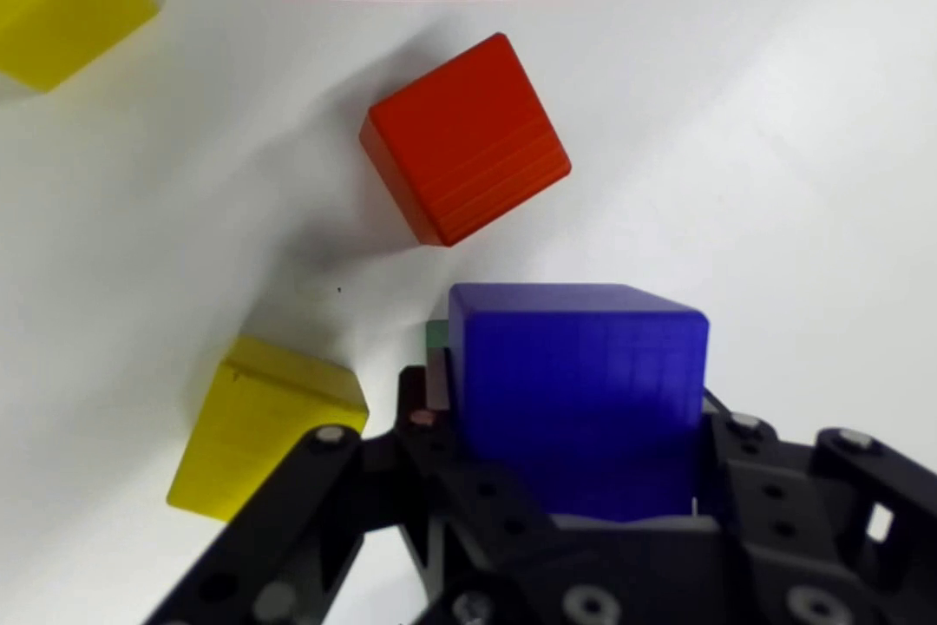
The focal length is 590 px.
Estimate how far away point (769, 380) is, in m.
0.274
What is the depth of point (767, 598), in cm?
7.1
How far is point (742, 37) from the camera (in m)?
0.250
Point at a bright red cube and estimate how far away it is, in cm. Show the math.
Pixel: (464, 144)
Edges: (424, 75), (504, 213)
Size in the image = sqrt((504 - 424)^2 + (213 - 75)^2) = 160 px
Actual size ≈ 4.9 cm
Distance from the camera = focal length * actual size / size in the image = 590 * 4.9 / 160 = 18.1 cm
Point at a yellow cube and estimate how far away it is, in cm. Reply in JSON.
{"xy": [260, 435], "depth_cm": 18.4}
